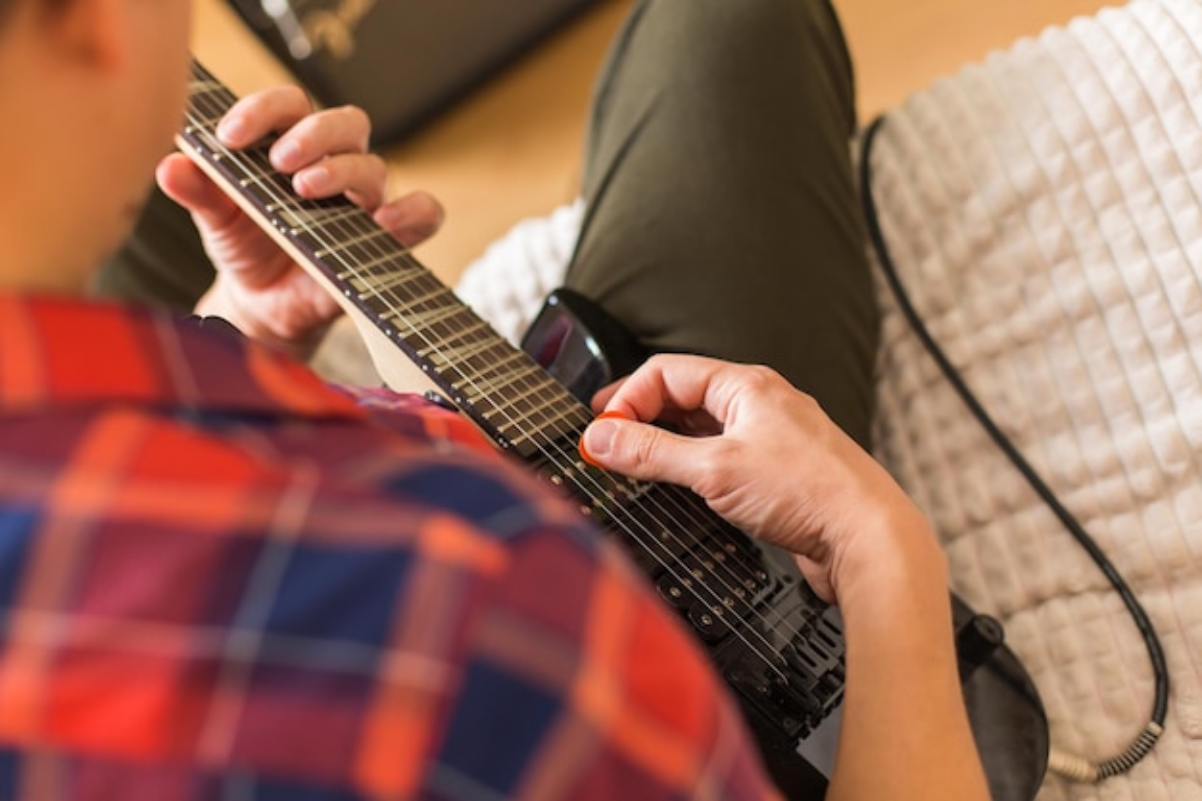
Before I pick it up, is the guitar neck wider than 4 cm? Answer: yes
